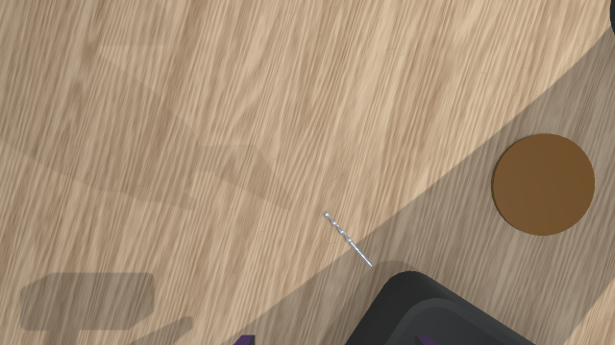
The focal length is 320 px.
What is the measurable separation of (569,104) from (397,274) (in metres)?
0.223

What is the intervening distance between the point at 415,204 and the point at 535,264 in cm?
12.8

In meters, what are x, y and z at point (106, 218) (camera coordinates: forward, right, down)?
(0.288, -0.183, 0.042)

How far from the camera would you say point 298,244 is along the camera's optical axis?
0.959 ft

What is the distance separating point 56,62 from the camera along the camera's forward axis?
28.2 centimetres

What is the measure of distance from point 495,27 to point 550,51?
5.5 centimetres

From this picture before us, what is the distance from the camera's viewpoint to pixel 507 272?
0.973 feet

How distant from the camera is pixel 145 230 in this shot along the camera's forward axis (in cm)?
28.9

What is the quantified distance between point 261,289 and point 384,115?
197 mm

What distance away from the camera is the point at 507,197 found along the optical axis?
0.950 feet

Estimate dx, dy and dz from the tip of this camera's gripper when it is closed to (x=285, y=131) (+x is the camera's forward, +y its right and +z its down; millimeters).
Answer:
(155, -31, -110)

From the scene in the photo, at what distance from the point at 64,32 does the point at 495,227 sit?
0.430m

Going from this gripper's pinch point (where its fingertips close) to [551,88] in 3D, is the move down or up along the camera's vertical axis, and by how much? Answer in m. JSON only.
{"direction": "up", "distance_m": 0.150}

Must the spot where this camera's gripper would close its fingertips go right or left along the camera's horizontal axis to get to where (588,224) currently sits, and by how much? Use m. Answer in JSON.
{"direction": "right", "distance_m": 0.252}

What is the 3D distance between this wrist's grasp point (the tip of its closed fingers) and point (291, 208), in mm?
165

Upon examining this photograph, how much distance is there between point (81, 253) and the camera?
0.289 m

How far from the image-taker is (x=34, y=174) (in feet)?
0.937

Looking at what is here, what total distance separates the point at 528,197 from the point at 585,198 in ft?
0.176

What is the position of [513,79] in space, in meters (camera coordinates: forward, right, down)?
(0.289, 0.189, -0.086)

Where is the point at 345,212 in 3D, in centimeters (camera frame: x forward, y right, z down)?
(29.2, 3.5, 3.7)

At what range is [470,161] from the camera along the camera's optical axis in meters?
0.292

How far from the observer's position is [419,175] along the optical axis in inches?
11.47
